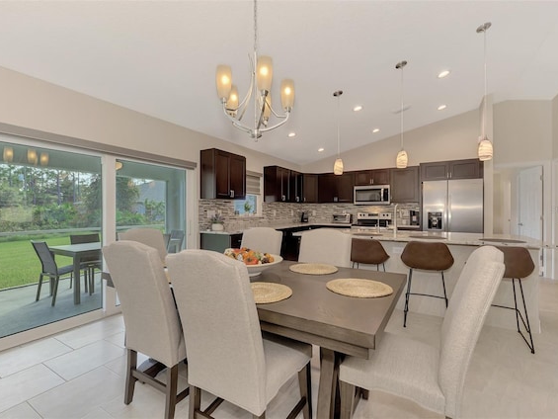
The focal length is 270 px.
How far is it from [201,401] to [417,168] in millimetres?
5616

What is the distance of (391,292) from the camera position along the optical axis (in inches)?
62.4

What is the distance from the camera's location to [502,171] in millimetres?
6670

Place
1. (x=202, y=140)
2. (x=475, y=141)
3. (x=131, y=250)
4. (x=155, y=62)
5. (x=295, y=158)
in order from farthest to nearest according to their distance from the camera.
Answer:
(x=295, y=158) > (x=475, y=141) > (x=202, y=140) > (x=155, y=62) > (x=131, y=250)

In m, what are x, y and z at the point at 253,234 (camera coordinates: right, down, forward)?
(-0.27, 0.27, 2.87)

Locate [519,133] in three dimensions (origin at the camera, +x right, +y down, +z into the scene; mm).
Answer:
(4393, -1381, 5120)

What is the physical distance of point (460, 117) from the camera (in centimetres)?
550

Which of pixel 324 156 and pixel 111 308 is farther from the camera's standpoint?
pixel 324 156

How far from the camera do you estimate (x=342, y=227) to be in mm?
6477

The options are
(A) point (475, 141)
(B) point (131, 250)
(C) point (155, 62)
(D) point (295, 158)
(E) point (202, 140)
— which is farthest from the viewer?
(D) point (295, 158)

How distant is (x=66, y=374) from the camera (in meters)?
2.04

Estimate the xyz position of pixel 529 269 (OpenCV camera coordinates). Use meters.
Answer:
(2.32, 0.55, 2.61)

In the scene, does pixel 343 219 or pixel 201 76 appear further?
pixel 343 219

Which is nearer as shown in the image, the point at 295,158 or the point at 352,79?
the point at 352,79

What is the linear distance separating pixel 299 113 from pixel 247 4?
2.25m

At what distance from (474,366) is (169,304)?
238 centimetres

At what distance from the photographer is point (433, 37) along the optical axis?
115 inches

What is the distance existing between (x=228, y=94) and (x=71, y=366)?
246cm

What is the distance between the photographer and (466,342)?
1123 millimetres

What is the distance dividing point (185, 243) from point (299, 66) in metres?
2.86

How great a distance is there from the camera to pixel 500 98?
5080 mm

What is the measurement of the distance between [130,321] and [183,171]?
2823 mm

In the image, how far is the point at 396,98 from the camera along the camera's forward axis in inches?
171
